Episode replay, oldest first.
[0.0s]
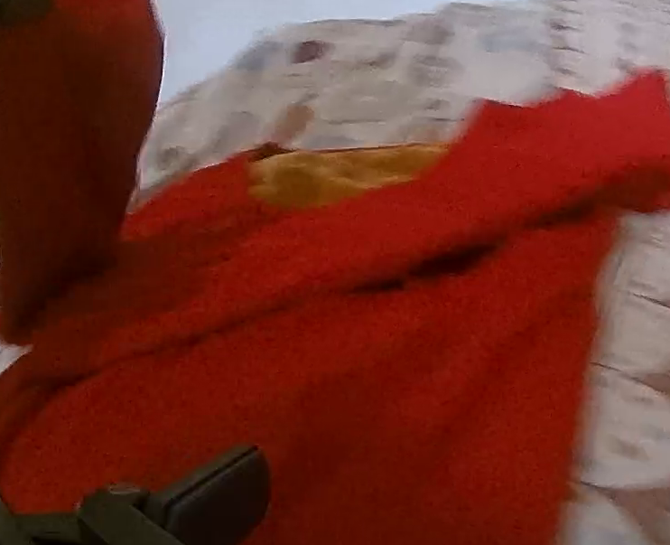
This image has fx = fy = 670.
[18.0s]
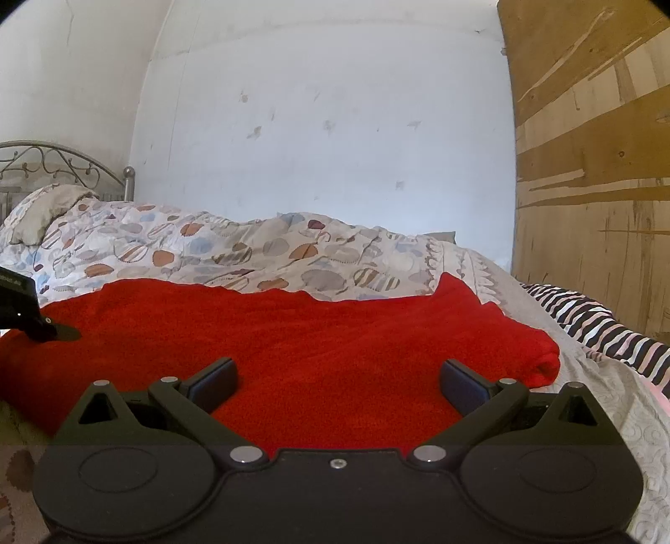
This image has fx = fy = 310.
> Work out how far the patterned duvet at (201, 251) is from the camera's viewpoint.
Roughly 619 mm
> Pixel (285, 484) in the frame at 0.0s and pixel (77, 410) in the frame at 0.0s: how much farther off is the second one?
Roughly 121 mm
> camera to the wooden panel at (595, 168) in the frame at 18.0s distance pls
Roughly 660 mm
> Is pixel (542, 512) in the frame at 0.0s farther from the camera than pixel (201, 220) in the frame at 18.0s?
No
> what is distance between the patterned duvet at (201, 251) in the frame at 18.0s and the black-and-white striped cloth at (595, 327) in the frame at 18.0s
Roughly 765 mm
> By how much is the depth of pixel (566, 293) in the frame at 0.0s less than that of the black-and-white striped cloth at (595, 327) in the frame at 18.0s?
163 mm
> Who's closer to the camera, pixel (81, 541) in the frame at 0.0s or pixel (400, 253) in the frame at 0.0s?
Pixel (81, 541) in the frame at 0.0s
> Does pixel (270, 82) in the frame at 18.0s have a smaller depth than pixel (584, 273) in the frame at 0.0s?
No
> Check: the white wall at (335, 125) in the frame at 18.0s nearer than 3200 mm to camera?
Yes
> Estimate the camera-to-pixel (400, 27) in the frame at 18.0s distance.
Roughly 1258 mm
